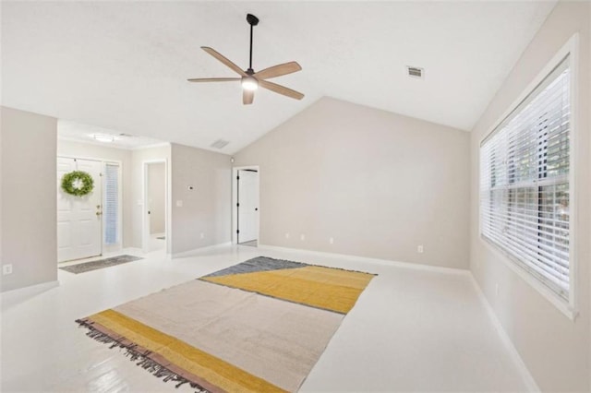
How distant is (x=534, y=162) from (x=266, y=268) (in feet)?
12.7

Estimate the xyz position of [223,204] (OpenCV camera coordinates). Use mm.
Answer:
(-1876, 206, 6559)

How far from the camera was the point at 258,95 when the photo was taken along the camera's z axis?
15.0 feet

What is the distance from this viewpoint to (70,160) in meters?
5.12

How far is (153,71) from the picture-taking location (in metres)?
3.27

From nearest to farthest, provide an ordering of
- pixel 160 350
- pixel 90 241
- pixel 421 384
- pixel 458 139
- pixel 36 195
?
1. pixel 421 384
2. pixel 160 350
3. pixel 36 195
4. pixel 458 139
5. pixel 90 241

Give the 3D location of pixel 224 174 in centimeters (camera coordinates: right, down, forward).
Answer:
(-186, -57, 659)

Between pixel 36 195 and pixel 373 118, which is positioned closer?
pixel 36 195

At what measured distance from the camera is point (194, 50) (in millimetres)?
3139

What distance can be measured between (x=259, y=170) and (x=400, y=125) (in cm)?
333

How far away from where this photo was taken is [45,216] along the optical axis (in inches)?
141

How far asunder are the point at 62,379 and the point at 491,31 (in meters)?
3.95

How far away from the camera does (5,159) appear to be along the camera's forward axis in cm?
321

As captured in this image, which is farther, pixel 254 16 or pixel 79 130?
pixel 79 130

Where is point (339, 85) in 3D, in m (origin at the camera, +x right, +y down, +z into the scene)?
(0.71, -1.81, 4.07)

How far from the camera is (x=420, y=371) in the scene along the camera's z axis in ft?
6.34

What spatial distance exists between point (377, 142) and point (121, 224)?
19.8 ft

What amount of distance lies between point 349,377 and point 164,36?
3.78 m

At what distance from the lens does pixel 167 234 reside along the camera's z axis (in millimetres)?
5273

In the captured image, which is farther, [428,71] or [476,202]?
[476,202]

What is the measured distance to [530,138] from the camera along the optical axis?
1.87m

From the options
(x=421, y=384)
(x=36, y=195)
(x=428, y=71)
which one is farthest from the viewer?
(x=36, y=195)

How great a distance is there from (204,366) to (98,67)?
11.2 ft
